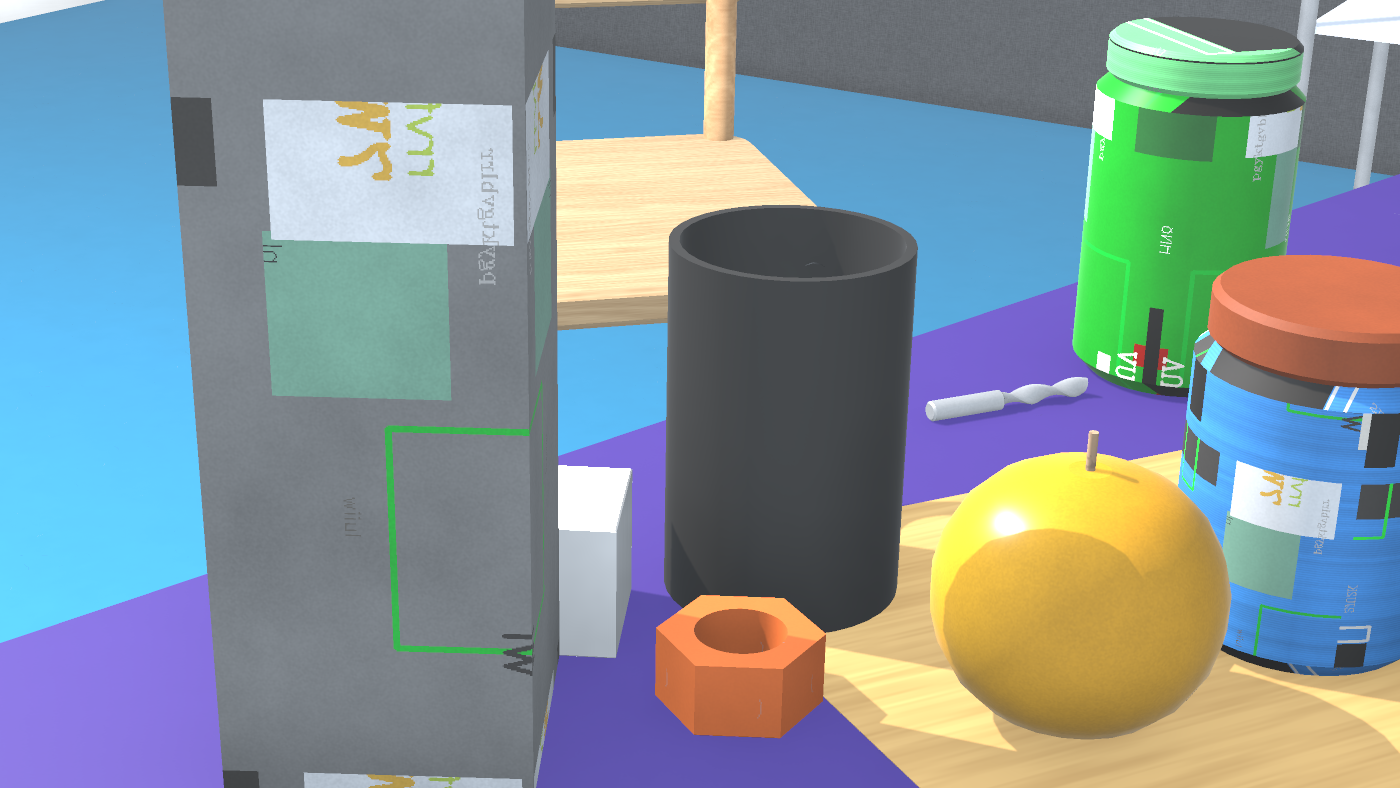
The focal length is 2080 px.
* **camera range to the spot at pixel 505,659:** 489mm
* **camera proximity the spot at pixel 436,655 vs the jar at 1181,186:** The spot at pixel 436,655
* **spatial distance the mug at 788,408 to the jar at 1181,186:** 231mm
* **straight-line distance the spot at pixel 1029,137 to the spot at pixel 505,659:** 3335mm
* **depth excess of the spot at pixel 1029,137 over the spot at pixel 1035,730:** 3198mm
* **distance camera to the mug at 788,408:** 558mm
